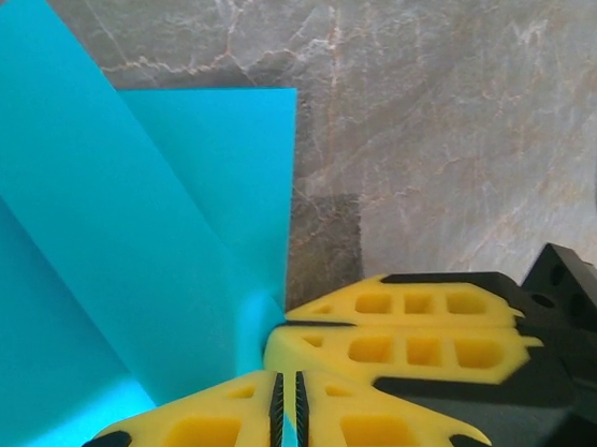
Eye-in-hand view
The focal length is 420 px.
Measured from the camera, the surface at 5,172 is 6.2 centimetres away.
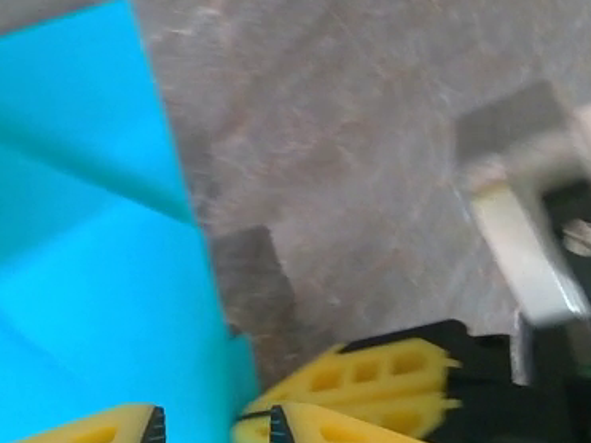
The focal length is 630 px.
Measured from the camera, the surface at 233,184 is 17.5 centimetres away.
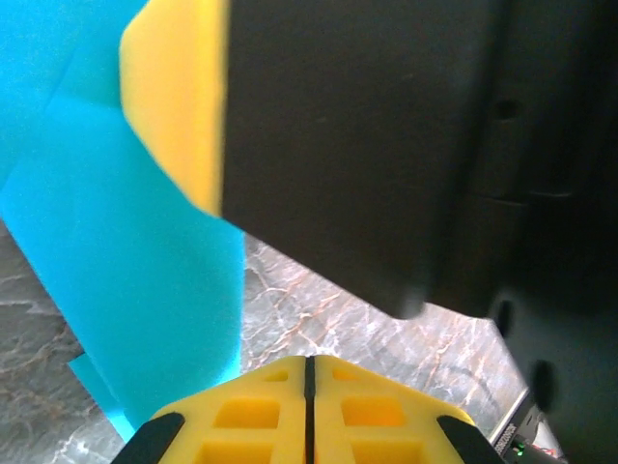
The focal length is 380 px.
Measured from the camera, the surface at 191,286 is 9.6 centimetres away.
